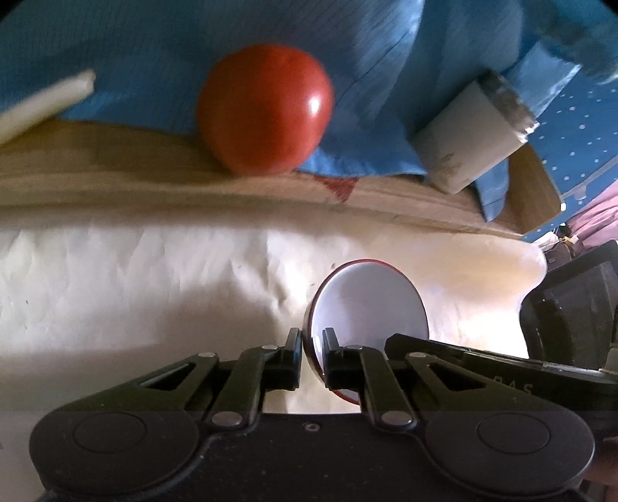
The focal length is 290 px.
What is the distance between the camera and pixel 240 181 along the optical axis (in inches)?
6.26

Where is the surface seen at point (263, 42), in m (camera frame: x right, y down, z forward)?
(-0.027, -0.127, 0.127)

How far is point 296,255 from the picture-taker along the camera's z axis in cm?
22.6

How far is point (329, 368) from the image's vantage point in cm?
10.5

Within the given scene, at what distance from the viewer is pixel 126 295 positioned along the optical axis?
6.42 inches

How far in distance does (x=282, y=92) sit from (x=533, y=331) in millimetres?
1031

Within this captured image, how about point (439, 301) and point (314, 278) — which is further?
point (439, 301)

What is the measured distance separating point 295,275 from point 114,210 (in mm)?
148

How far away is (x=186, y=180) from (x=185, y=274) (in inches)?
2.71

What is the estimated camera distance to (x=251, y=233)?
212 millimetres

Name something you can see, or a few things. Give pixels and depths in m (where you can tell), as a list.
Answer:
- white cylindrical cup (471,139): 0.187 m
- wooden tray (193,185): 0.146 m
- red tomato (267,116): 0.122 m
- blue cloth (155,46): 0.118 m
- cream paper-covered table (155,278): 0.175 m
- white stick (43,104)

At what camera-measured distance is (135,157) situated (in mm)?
135

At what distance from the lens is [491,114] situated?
162mm

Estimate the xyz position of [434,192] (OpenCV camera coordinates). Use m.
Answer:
(0.110, -0.064, 0.233)

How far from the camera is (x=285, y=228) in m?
0.225

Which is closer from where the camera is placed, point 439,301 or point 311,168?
point 311,168

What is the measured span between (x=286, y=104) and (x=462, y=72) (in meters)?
0.163

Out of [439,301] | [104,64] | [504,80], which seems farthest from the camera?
[439,301]
